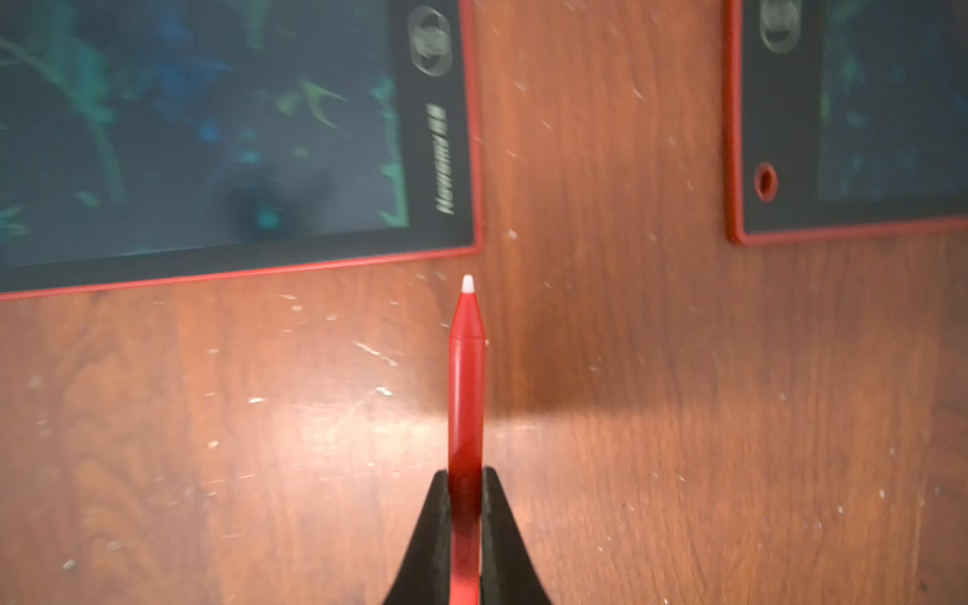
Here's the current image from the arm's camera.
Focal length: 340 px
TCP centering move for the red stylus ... left: 0.1 inches and up: 0.8 inches
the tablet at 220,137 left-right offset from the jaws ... left: 3.8 inches
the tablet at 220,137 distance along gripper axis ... 3.0 inches
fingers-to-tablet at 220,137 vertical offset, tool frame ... up: 3.2 inches
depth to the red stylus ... 3.4 inches
